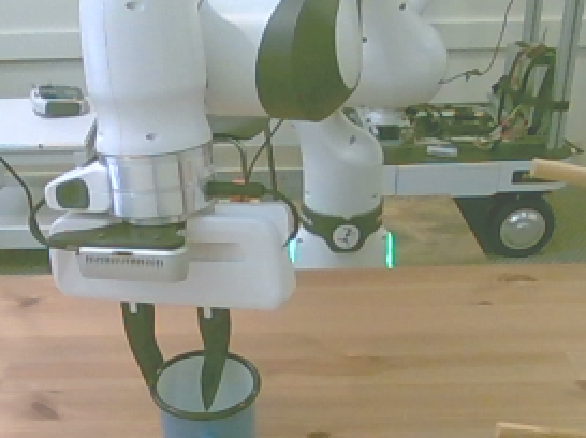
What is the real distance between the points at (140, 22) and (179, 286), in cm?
19.8
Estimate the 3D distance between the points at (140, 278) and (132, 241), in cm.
3.0
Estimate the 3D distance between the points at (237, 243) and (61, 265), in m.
0.156
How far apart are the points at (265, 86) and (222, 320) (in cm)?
18.2
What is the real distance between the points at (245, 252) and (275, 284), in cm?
3.3
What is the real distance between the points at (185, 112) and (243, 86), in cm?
5.9
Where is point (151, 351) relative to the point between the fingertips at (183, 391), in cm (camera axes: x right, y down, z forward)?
-2.7, -3.5, -1.0
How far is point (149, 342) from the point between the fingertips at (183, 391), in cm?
5.3
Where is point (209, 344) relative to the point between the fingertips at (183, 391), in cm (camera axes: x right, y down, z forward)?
2.3, -4.1, -4.4
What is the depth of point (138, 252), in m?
0.661
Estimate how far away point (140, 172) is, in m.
0.601
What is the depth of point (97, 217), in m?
0.648
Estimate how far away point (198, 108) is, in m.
0.608
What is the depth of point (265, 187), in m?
0.615
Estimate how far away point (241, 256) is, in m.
0.630
